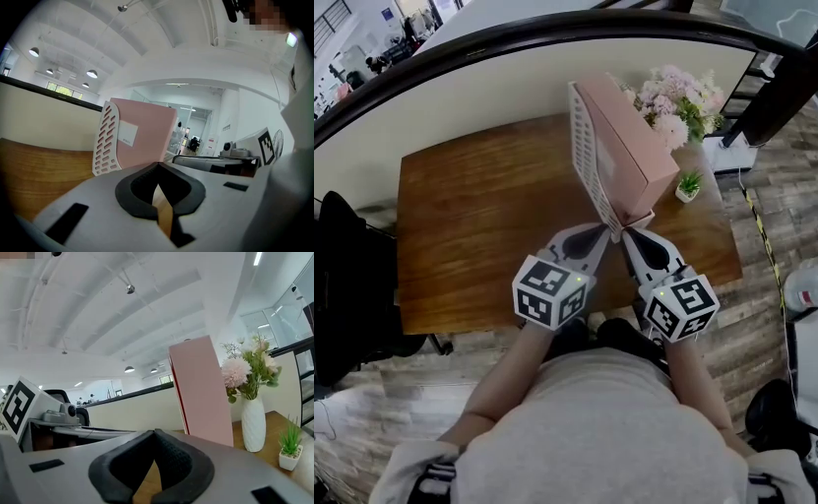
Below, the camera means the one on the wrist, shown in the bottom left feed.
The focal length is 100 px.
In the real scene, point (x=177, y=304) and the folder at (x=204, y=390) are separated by 13 feet, point to point.
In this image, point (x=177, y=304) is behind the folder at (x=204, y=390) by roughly 10 feet.
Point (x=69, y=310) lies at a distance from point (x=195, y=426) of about 12 feet.
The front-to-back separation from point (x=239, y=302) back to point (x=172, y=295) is 4 feet.
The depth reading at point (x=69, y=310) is 7 feet.
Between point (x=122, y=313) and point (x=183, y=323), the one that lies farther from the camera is point (x=183, y=323).
